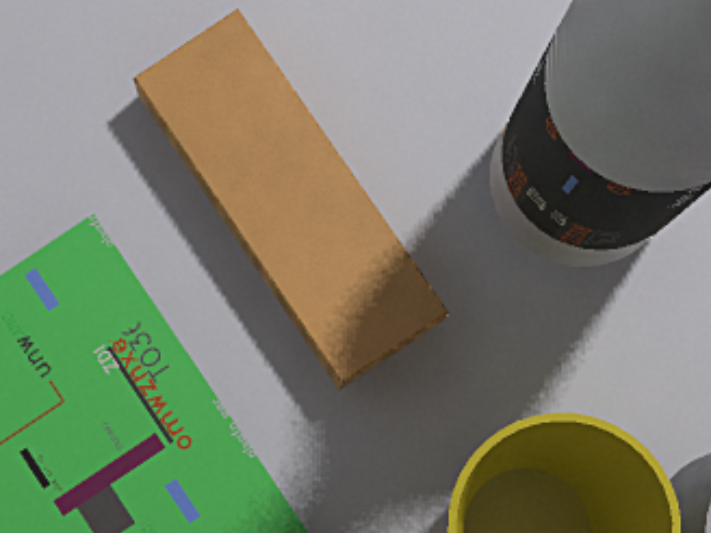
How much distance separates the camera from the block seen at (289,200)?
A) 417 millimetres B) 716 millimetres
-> B) 716 millimetres
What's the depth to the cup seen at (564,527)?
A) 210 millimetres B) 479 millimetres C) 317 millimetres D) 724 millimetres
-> D) 724 millimetres
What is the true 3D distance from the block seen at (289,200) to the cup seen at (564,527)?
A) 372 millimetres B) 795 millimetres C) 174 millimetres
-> C) 174 millimetres
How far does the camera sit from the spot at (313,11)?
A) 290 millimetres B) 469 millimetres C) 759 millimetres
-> C) 759 millimetres
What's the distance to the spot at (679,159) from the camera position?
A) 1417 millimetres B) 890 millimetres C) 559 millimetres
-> C) 559 millimetres
